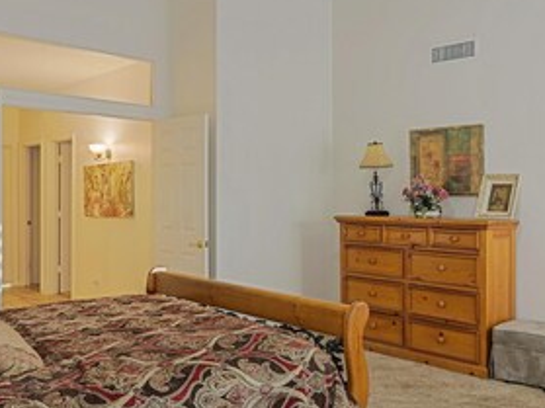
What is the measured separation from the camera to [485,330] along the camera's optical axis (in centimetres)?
422

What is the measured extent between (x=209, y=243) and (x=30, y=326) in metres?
2.50

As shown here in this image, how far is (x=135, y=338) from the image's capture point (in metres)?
2.48

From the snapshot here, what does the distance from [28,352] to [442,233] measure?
3.09m

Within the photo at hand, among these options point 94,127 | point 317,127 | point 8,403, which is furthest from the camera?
point 94,127

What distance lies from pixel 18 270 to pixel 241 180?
216 inches

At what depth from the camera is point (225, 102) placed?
5222mm

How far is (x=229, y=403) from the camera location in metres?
2.06

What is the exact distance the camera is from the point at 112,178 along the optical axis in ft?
23.9

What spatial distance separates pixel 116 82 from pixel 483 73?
405 cm

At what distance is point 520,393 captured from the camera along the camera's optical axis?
3.85 m

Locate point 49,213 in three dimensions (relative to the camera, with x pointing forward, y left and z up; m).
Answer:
(9.00, 2.95, -0.12)

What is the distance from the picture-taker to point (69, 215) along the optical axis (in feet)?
28.7

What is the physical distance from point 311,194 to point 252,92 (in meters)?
1.13

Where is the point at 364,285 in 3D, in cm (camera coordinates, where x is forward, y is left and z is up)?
(511, -80, -70)

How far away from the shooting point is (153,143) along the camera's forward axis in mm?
5680

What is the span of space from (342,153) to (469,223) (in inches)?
75.1

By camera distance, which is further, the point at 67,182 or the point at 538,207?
the point at 67,182

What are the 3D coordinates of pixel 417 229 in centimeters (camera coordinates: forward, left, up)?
(464, -115, -20)

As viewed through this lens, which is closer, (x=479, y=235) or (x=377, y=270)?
(x=479, y=235)

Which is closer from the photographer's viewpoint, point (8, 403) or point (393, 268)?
point (8, 403)

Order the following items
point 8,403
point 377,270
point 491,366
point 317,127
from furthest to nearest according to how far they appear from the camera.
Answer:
point 317,127 > point 377,270 > point 491,366 > point 8,403

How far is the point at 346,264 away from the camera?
525 centimetres
